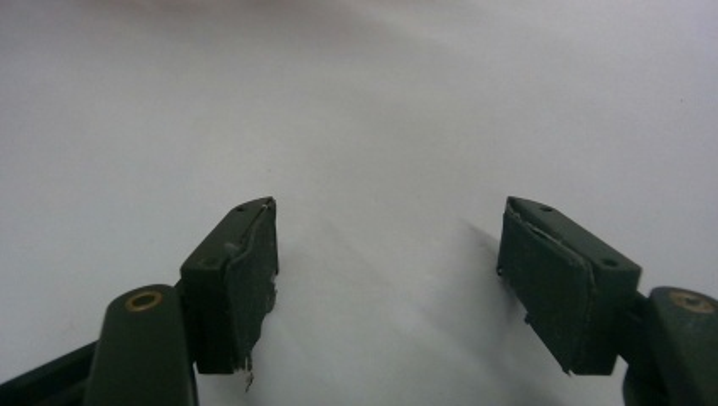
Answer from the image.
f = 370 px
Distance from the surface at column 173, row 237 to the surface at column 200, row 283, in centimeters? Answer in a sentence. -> The distance is about 7.3cm.
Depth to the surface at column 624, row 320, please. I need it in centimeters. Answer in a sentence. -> The surface at column 624, row 320 sits about 6.7cm away.
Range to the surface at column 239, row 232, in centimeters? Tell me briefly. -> Maybe 8.0cm.
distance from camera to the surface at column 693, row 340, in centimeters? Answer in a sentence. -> I'd estimate 5.5cm.
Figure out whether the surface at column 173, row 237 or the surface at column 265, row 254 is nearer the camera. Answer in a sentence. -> The surface at column 265, row 254 is in front.
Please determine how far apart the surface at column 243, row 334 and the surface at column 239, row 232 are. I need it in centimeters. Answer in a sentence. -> They're about 2.1cm apart.
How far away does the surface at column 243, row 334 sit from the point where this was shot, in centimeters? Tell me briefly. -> About 7.2cm.
